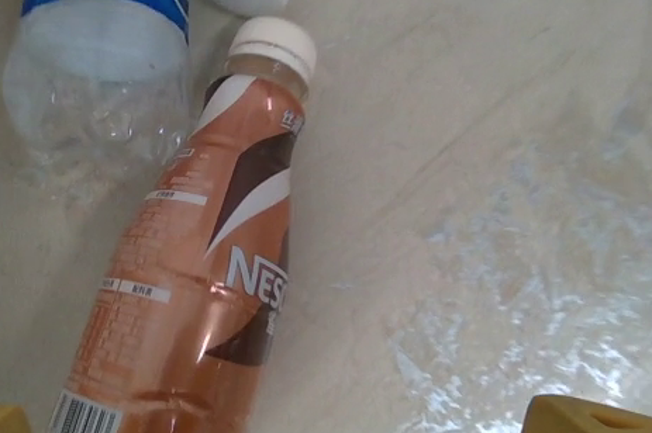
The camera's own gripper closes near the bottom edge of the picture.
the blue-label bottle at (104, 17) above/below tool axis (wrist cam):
5.5 cm up
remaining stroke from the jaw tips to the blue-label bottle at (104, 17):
11.3 cm
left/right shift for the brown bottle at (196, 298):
2.1 cm left
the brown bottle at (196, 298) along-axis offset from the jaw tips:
5.9 cm
